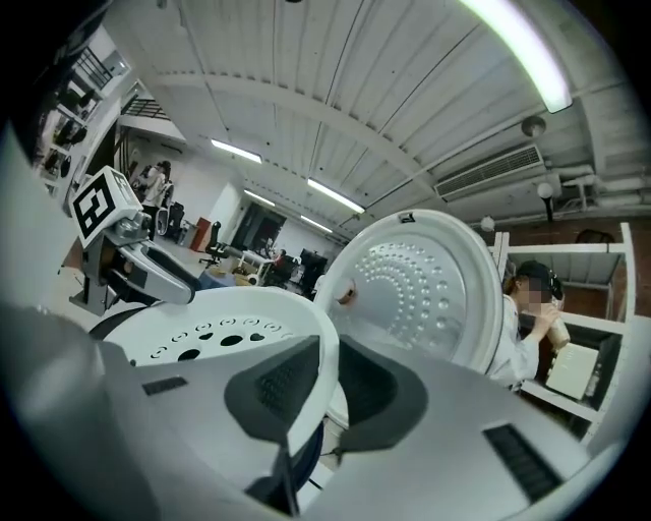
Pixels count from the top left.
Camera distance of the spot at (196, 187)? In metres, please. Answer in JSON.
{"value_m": 3.6}

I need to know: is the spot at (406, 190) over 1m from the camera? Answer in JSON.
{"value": true}

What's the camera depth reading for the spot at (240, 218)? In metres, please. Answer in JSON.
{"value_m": 4.9}

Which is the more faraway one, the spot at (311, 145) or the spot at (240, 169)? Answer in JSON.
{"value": "spot at (240, 169)"}

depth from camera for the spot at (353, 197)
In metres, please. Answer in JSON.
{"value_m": 3.2}

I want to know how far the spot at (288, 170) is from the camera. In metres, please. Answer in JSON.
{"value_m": 3.1}

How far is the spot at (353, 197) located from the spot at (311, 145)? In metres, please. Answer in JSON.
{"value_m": 1.4}

